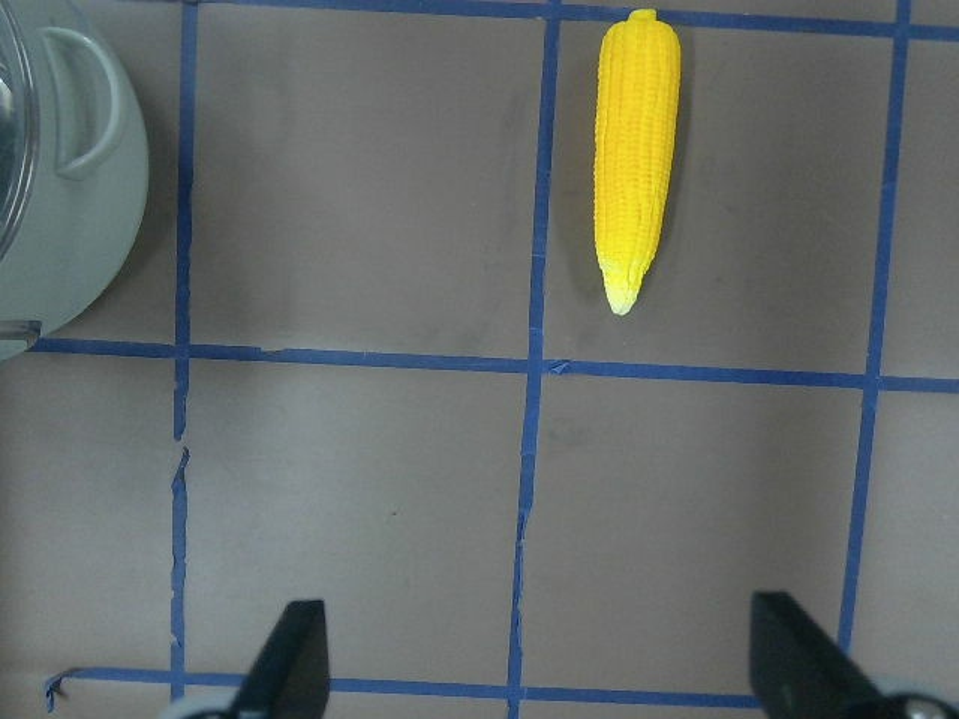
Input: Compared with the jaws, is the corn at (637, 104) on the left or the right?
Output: Right
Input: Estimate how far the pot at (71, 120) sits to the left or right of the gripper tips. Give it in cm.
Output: 22.2 cm left
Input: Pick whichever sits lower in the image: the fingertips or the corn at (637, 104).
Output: The fingertips
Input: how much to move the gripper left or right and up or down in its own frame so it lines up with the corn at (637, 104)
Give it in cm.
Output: 8.0 cm right and 18.7 cm up
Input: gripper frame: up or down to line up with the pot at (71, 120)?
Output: Up
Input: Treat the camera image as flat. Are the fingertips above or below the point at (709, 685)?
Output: Above
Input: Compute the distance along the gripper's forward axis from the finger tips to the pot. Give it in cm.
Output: 20.5 cm
